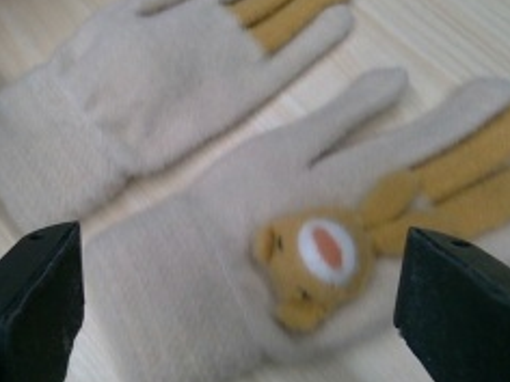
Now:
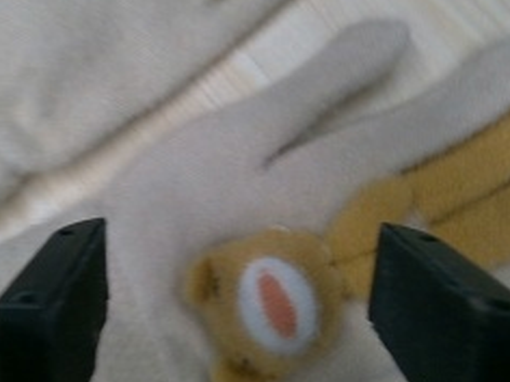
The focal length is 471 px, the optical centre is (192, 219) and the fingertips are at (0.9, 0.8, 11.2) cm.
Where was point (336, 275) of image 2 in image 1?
[367, 236]
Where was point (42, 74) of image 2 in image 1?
[147, 106]
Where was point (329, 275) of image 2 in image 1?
[363, 236]
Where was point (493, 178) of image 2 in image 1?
[478, 169]
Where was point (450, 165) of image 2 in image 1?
[445, 162]
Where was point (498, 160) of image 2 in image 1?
[480, 158]
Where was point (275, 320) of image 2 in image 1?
[325, 262]
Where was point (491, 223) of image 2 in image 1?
[480, 201]
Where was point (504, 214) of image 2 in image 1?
[489, 195]
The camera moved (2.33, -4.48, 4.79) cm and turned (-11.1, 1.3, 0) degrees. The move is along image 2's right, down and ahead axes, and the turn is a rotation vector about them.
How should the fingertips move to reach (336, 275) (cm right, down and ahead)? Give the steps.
Same point in image 1: (367, 236)
Lens distortion: small
Corrected for the turn = (367, 236) rotated by (11.1, -1.3, 0) degrees = (357, 144)
Parallax in y = 144 - 275 = -131 px
Pixels from centre = 144 - 219 = -75 px
Depth = (focal length * move down - pixels from centre * move ahead) / parallax = (471 * (-4.48) - (-75) * 4.79) / (-131) = (-2110.08 - (-359.25)) / (-131) = -1750.83 / (-131) = 13.4 cm
Right of the camera = (x - centre x) * depth / focal length = (336 - 192) * 13.4 / 471 = 4.1 cm
Down from the camera = (y - centre y) * depth / focal length = (275 - 219) * 13.4 / 471 = 1.6 cm
From the fingertips = (right, down, depth) - fingertips = (4.1, 1.6, 13.4) - (0.9, 0.8, 11.2) = (3.2, 0.8, 2.2) cm
Between the fingers? no
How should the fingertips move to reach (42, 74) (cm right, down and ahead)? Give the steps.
Same point in image 1: (147, 106)
Lens distortion: small
Corrected for the turn = (147, 106) rotated by (11.1, -1.3, 0) degrees = (133, 3)
Parallax in x = 133 - 42 = 91 px
Pixels from centre = 133 - 192 = -59 px
Depth = (focal length * move right - pixels from centre * move ahead) / parallax = (471 * 2.33 - (-59) * 4.79) / 91 = (1097.43 - (-282.61)) / 91 = 1380.04 / 91 = 15.2 cm
Right of the camera = (x - centre x) * depth / focal length = (42 - 192) * 15.2 / 471 = -4.8 cm
Down from the camera = (y - centre y) * depth / focal length = (74 - 219) * 15.2 / 471 = -4.7 cm
From the fingertips = (right, down, depth) - fingertips = (-4.8, -4.7, 15.2) - (0.9, 0.8, 11.2) = (-5.7, -5.5, 4.0) cm
Between the fingers? no
